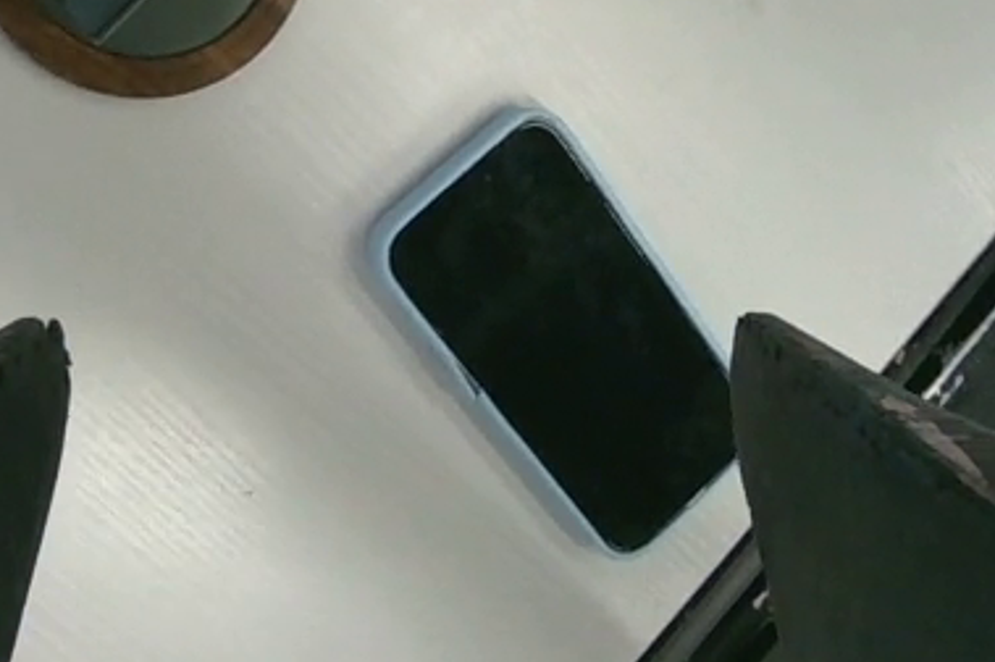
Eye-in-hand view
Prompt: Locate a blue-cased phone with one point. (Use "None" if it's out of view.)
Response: (560, 327)

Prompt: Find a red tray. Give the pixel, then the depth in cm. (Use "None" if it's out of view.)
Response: None

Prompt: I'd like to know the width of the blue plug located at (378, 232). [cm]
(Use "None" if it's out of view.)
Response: None

